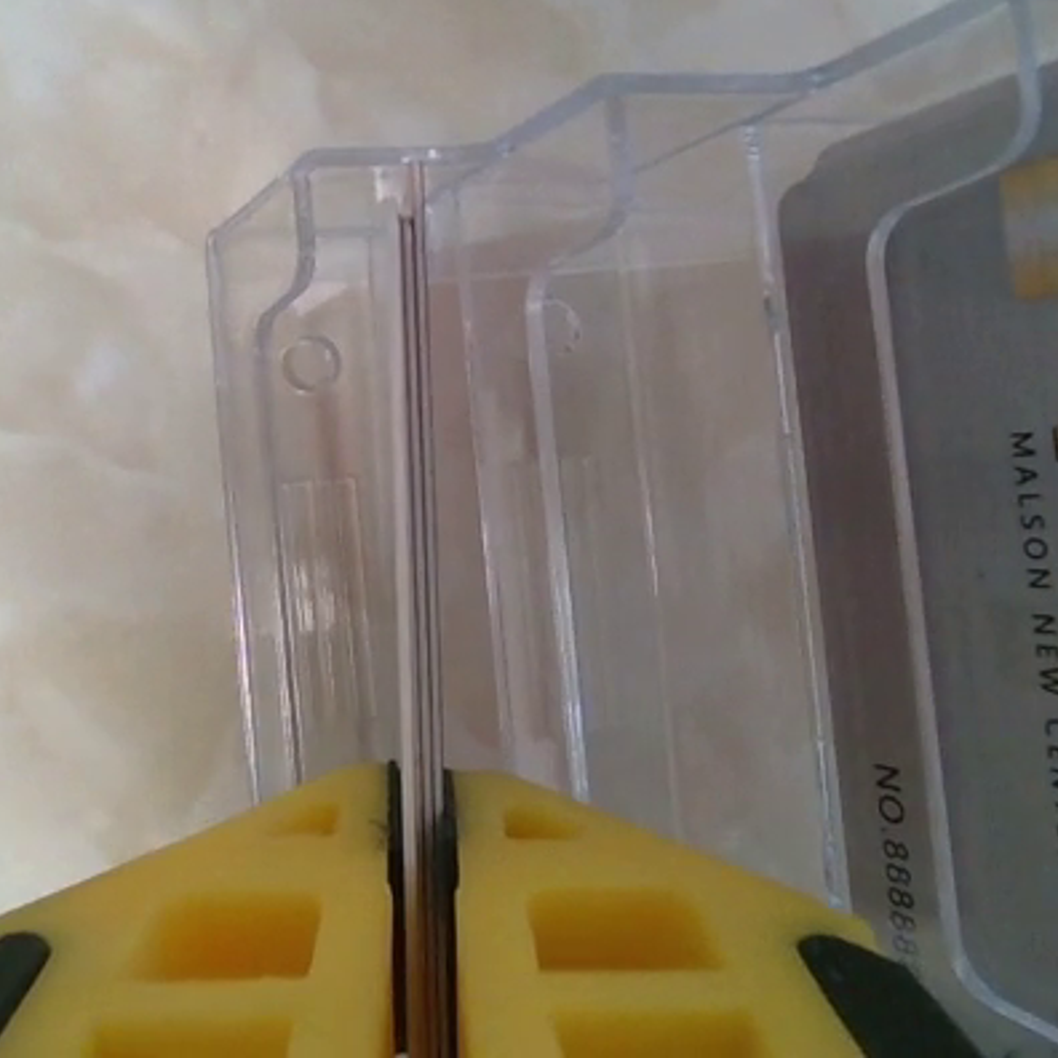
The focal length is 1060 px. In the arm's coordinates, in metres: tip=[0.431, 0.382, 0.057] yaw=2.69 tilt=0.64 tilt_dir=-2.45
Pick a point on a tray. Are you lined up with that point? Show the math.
Tray: at (663, 444)
Spot straight below the gripper: (323, 744)
Offset right in the image ≈ 0.050 m
Offset up in the image ≈ 0.041 m
Image right, in the arm's axes = (cos(yaw), sin(yaw)) = (cos(2.69), sin(2.69)) = (-0.900, 0.436)
Image up, in the arm's axes = (-sin(yaw), cos(yaw)) = (-0.436, -0.900)
Move = offset right × image right + offset up × image up = 0.050 × (-0.900, 0.436) + 0.041 × (-0.436, -0.900) = (-0.063, -0.015) m
Target = tip + move = (0.431, 0.382) + (-0.063, -0.015) = (0.368, 0.367) m
Distance to move = √((-0.063)² + (-0.015)²) = 0.065 m
Lined up (within 0.02 m)? 0.065 ≥ 0.02, so no
